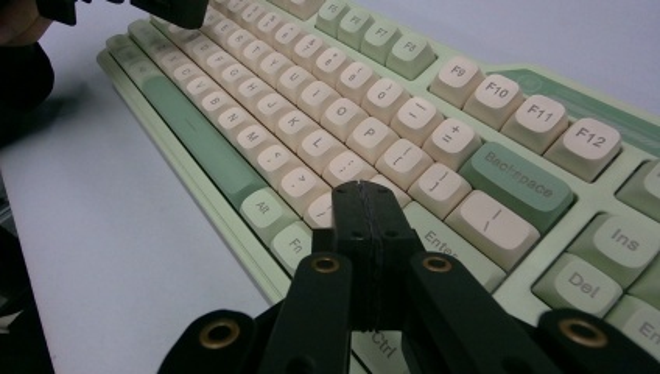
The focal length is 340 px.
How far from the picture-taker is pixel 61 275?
179 millimetres

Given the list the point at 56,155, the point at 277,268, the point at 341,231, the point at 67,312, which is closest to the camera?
the point at 341,231

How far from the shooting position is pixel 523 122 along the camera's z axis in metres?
0.130

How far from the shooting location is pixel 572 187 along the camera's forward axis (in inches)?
4.80

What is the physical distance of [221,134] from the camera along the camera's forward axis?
17.7cm

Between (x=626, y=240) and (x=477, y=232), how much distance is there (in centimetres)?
4.2

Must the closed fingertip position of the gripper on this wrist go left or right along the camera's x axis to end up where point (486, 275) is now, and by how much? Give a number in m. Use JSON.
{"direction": "right", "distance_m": 0.043}

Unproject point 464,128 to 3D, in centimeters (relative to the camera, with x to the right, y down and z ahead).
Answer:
(5.4, -2.3, 13.5)

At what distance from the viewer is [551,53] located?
19.2 centimetres

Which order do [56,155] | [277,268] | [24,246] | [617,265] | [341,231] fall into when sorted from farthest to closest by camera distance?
[56,155] > [24,246] > [277,268] > [617,265] > [341,231]

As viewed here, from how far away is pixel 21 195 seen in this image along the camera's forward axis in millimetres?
217

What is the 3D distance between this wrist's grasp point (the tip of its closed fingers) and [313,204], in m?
0.029

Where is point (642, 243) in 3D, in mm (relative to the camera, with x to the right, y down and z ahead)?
(95, 17, 102)

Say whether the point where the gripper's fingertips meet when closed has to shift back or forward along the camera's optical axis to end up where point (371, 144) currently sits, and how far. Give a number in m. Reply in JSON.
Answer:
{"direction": "forward", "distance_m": 0.033}

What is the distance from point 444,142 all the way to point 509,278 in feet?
0.181

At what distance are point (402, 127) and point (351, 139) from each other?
0.90 inches

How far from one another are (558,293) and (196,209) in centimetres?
16.5

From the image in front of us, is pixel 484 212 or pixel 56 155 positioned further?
pixel 56 155

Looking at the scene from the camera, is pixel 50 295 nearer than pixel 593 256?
No

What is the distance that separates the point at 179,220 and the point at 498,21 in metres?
0.228

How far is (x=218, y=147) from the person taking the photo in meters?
0.166

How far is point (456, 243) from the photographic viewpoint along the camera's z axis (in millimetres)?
118

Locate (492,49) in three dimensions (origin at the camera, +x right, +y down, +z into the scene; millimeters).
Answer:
(99, -83, 203)

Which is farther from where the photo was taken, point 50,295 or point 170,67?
point 170,67

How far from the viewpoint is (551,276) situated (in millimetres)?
107

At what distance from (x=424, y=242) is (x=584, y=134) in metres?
0.069

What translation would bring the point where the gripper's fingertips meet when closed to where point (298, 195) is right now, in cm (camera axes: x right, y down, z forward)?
(-2.2, -0.3, 2.8)
